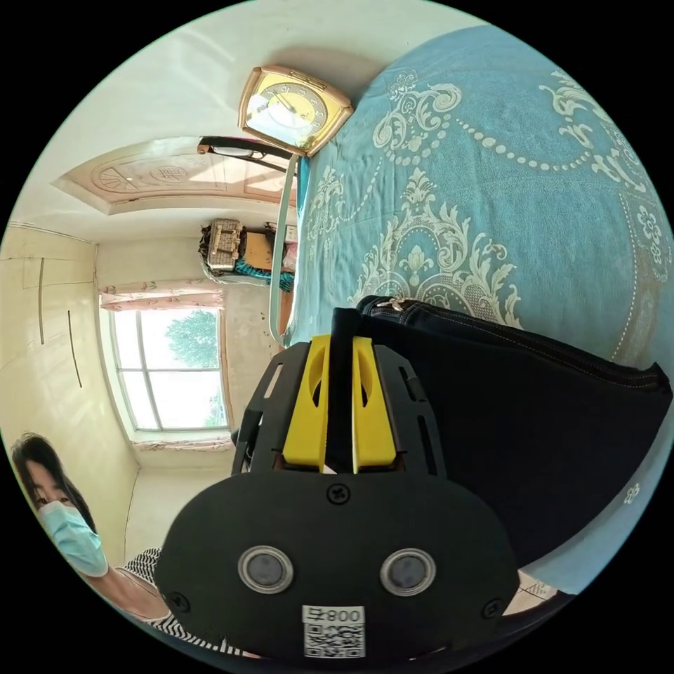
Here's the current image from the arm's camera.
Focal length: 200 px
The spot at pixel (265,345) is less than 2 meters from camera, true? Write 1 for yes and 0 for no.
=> 0
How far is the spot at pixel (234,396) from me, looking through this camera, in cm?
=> It's roughly 331.7 centimeters from the lens.
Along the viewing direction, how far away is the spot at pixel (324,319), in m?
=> 0.614 meters or so.
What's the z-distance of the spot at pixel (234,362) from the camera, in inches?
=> Depth: 125.5 inches.
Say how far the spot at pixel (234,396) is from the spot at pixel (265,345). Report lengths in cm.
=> Straight line: 114.9 centimeters.
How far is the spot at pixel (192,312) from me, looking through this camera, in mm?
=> The spot at pixel (192,312) sits about 2699 millimeters away.
